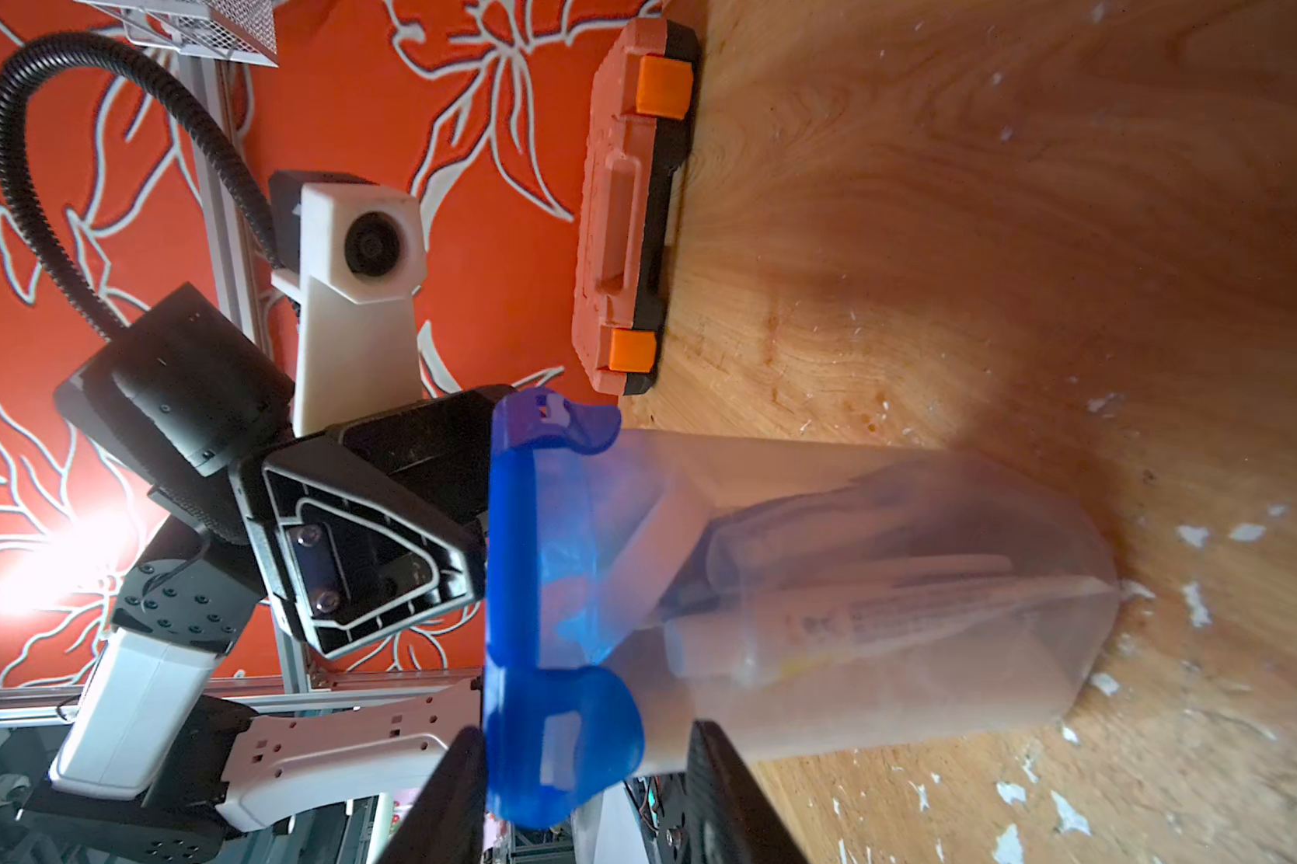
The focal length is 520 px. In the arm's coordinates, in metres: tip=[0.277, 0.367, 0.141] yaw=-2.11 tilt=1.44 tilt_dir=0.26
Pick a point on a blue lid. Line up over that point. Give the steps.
Blue lid: at (563, 729)
Going straight down, the gripper lands at: (1151, 735)
Gap right in the image ≈ 0.008 m, ignoring height (the point only appears left of the landing spot because of the viewpoint)
Gap up in the image ≈ 0.005 m
Image right, in the arm's axes = (cos(yaw), sin(yaw)) = (cos(-2.11), sin(-2.11)) = (-0.513, -0.858)
Image up, in the arm's axes = (-sin(yaw), cos(yaw)) = (0.858, -0.513)
Move = gap right * image right + gap up * image up = 0.008 * (-0.513, -0.858) + 0.005 * (0.858, -0.513) = (0.000, -0.009) m
Goal = tip + move = (0.277, 0.367) + (0.000, -0.009) = (0.277, 0.358) m
Length of the move = sqrt(0.000^2 + (-0.009)^2) = 0.009 m
Lined up to begin with (within 0.02 m)? 0.009 < 0.02, so yes
